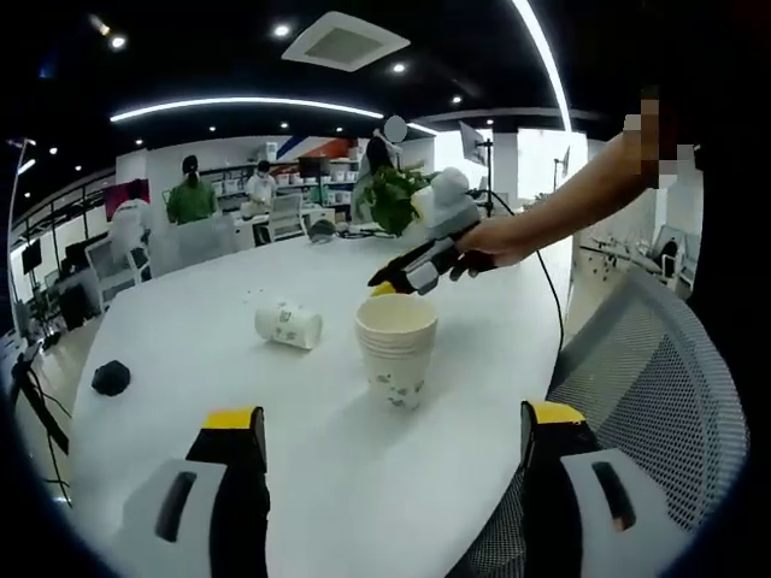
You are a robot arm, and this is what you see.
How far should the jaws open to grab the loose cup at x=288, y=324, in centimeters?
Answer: Around 6.1 cm across.
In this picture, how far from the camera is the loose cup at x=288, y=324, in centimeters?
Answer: Somewhere near 33.1 cm.
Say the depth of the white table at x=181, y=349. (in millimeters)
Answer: It's roughly 326 mm from the lens.
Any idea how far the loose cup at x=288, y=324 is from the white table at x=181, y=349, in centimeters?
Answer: It's about 23.5 cm.
